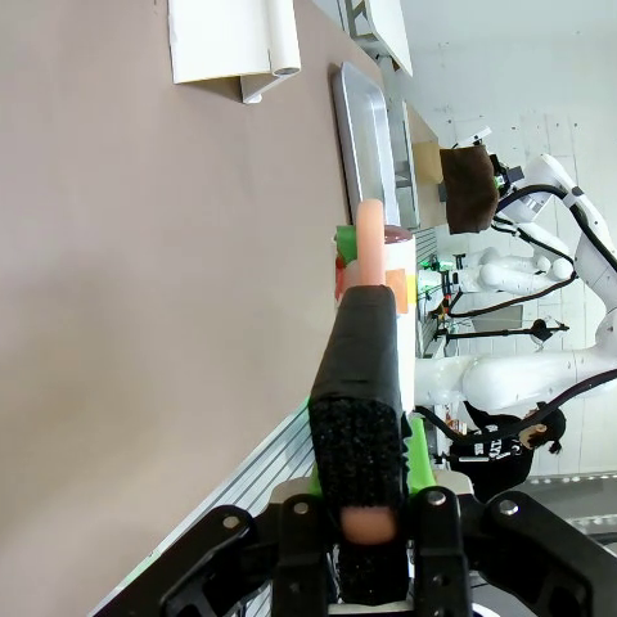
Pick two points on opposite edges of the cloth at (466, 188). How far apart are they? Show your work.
Real size: about 9.2 cm
Endpoints: (444, 191), (496, 185)
Size in the image = sqrt((496 - 444)^2 + (191 - 185)^2) = 52 px
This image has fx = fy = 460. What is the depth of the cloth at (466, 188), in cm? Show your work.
Depth = focal length * real size / size in the image = 460 * 9.2 / 52 = 81.4 cm
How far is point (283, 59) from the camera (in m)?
0.35
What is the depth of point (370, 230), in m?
0.18
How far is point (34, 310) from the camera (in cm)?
22.2
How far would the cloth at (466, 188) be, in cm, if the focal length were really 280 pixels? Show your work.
Depth = focal length * real size / size in the image = 280 * 9.2 / 52 = 49.5 cm
